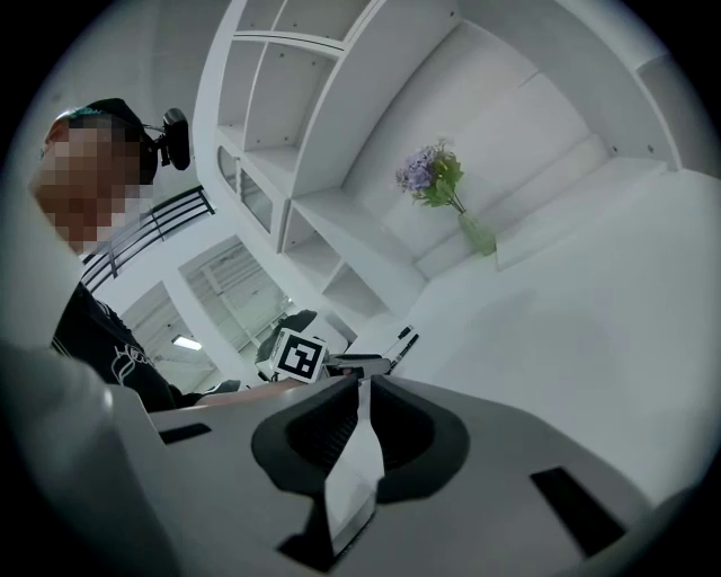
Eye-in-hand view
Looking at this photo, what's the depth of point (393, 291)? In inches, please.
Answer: 20.9 in.
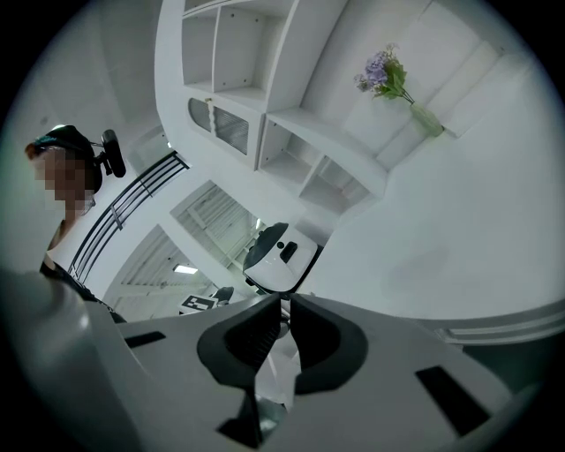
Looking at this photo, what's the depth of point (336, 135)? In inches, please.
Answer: 18.5 in.
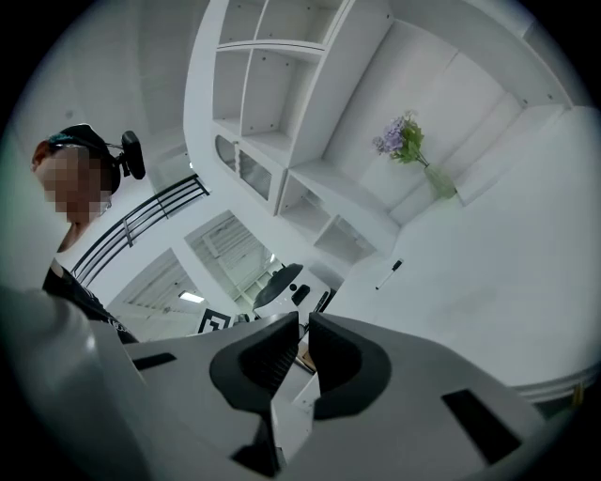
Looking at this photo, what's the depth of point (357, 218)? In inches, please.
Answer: 20.1 in.
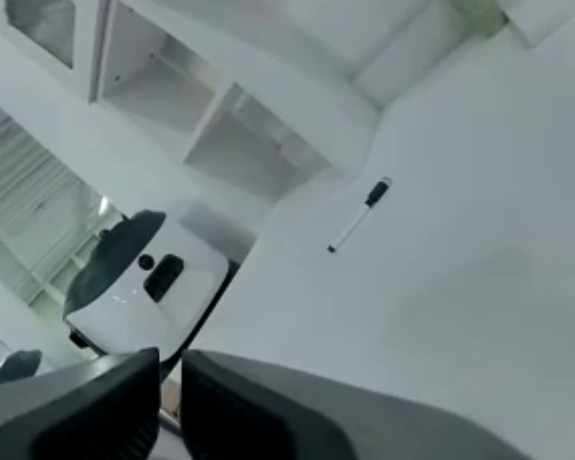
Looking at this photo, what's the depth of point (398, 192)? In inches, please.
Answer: 15.2 in.
